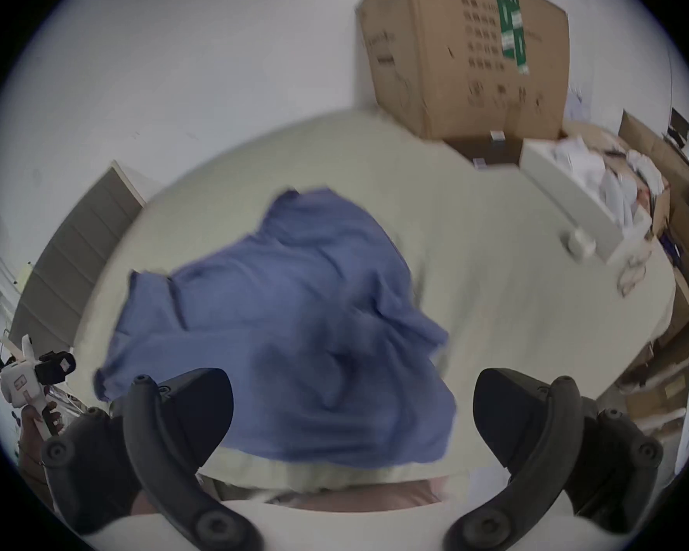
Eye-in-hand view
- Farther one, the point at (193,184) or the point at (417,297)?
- That's the point at (193,184).
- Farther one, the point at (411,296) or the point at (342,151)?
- That's the point at (342,151).
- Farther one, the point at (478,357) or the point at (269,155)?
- That's the point at (269,155).
